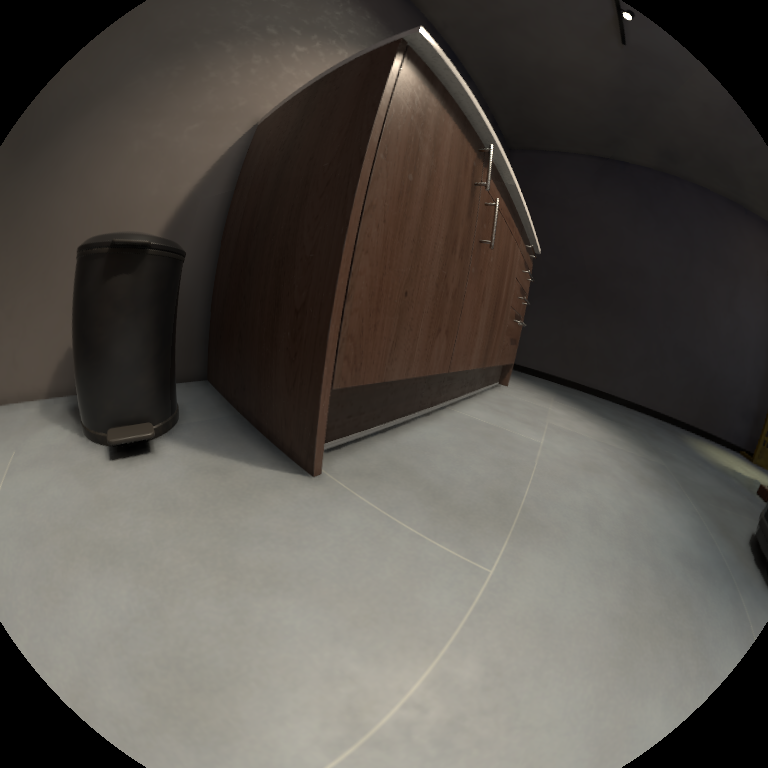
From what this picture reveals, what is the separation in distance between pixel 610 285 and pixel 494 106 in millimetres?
2170

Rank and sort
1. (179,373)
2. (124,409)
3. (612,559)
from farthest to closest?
1. (179,373)
2. (124,409)
3. (612,559)

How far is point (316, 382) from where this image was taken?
39.2 cm

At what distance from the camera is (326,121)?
341 millimetres

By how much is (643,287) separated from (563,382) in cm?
135.4

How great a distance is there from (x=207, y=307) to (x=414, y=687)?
36.70 inches

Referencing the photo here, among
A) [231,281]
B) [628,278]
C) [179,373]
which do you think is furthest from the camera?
[628,278]

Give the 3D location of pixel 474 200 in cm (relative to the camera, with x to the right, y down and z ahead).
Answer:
(24.4, -49.6, 59.1)

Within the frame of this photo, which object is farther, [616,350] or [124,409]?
[616,350]

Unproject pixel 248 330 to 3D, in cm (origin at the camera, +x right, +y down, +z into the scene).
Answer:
(-28.9, -11.4, 52.3)

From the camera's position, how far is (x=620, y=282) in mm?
1830

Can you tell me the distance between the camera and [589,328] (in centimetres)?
211.4

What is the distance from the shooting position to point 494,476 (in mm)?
522

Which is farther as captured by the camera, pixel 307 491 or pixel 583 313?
pixel 583 313

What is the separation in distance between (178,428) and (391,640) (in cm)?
53.5

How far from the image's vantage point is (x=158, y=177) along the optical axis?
40.1 cm

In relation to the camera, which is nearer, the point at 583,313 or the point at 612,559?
the point at 612,559

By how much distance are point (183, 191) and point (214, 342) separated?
0.47 metres

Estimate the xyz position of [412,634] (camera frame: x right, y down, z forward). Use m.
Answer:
(0.028, 0.245, 0.185)

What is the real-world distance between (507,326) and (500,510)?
3.249 feet

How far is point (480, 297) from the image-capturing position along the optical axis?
787 mm

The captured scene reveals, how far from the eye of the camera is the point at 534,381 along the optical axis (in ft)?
6.99

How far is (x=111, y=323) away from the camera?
272 mm
